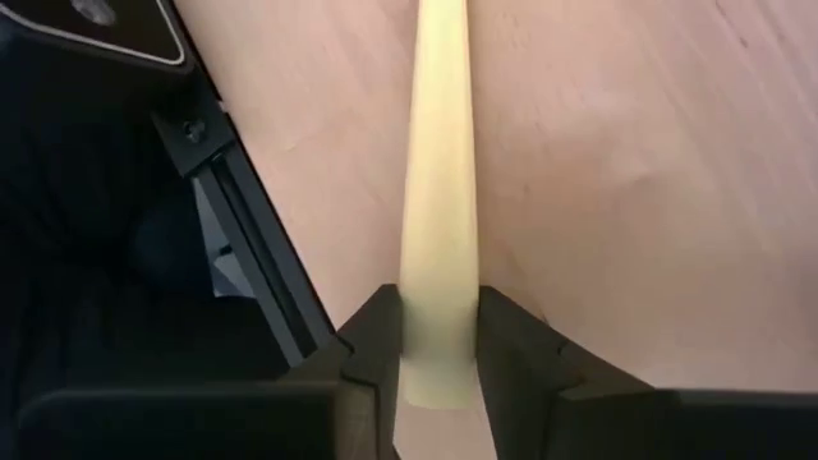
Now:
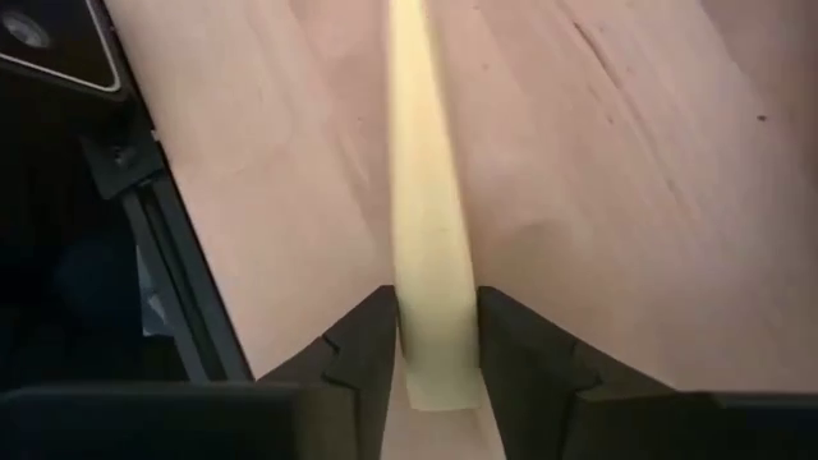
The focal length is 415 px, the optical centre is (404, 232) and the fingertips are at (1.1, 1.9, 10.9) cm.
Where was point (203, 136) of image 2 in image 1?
[273, 103]
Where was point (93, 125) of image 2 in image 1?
[162, 102]
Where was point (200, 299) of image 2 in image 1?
[282, 271]
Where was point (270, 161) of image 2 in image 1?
[345, 127]
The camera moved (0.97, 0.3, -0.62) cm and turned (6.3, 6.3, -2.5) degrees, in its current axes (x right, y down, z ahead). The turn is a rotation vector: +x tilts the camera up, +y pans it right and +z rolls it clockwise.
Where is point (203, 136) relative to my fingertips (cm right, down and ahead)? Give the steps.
Match in image 1: (273, 103)
Lens distortion: small
With the camera's turn undone = (273, 103) rotated by (-6.3, -6.3, 2.5) degrees = (230, 141)
Disparity in x = 230 - 203 = 27 px
Pixels from centre = 230 - 404 = -174 px
Depth = (focal length × move right - pixels from centre × move ahead) / disparity = (415 × 0.97 - (-174) × (-0.62)) / 27 = (402.55 - 107.88) / 27 = 294.67 / 27 = 10.9 cm
Right of the camera = (x - centre x) × depth / focal length = (203 - 404) × 10.9 / 415 = -5.3 cm
Down from the camera = (y - centre y) × depth / focal length = (136 - 232) × 10.9 / 415 = -2.5 cm
From the fingertips = (right, down, depth) - fingertips = (-5.3, -2.5, 10.9) - (1.1, 1.9, 10.9) = (-6.4, -4.4, 0.0) cm
Between the fingers? no
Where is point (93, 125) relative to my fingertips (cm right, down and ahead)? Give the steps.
Match in image 1: (162, 102)
Lens distortion: small
With the camera's turn undone = (162, 102) rotated by (-6.3, -6.3, 2.5) degrees = (111, 131)
Disparity in x = 111 - 93 = 18 px
Pixels from centre = 111 - 404 = -293 px
Depth = (focal length × move right - pixels from centre × move ahead) / disparity = (415 × 0.97 - (-293) × (-0.62)) / 18 = (402.55 - 181.66) / 18 = 220.89 / 18 = 12.3 cm
Right of the camera = (x - centre x) × depth / focal length = (93 - 404) × 12.3 / 415 = -9.2 cm
Down from the camera = (y - centre y) × depth / focal length = (125 - 232) × 12.3 / 415 = -3.2 cm
From the fingertips = (right, down, depth) - fingertips = (-9.2, -3.2, 12.3) - (1.1, 1.9, 10.9) = (-10.3, -5.1, 1.4) cm
Between the fingers? no
